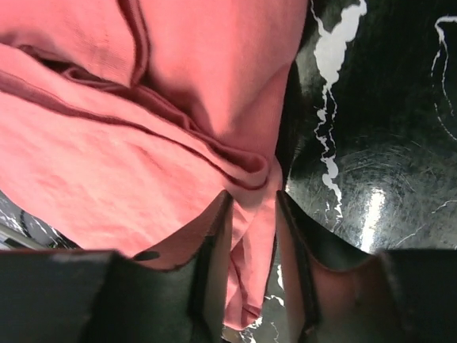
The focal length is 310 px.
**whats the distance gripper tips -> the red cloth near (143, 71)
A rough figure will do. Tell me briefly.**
Estimated at 7 cm.

